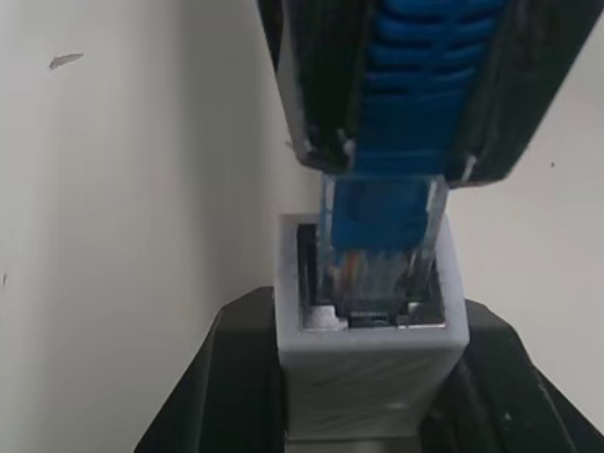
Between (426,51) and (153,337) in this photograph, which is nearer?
(426,51)

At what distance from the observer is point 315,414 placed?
0.267 ft

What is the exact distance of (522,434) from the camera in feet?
0.207

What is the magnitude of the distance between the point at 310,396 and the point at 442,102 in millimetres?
40

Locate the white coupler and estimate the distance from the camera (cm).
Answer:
(369, 345), 6.9 cm

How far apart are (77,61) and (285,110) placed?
0.269 feet

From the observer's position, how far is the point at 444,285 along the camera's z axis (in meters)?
0.073

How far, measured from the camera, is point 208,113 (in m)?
0.119

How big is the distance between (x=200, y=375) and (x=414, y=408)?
2.8cm

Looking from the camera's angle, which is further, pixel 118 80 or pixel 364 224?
pixel 118 80

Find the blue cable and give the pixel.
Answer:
[431, 35]

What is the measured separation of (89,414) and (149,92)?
0.196 feet

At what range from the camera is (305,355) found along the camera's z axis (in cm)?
7.0

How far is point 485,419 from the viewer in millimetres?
65

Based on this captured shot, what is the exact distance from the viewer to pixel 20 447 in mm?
90

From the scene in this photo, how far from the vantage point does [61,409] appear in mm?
93

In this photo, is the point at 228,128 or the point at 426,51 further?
the point at 228,128

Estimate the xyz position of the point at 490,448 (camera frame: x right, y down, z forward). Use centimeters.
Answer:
(1.8, 2.2, 6.3)

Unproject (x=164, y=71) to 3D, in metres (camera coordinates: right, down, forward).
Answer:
(-0.026, -0.029, 0.123)
